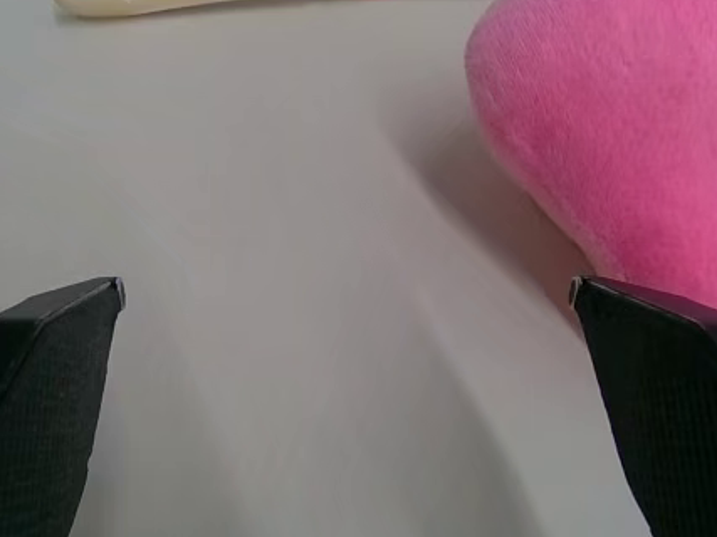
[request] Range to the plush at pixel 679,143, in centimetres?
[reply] 13.4
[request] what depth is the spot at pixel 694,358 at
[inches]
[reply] 3.0
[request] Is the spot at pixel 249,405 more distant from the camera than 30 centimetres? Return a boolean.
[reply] false
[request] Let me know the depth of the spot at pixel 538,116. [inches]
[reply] 5.5
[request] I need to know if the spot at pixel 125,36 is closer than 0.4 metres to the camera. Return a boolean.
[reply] true
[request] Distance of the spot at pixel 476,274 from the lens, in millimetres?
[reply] 167
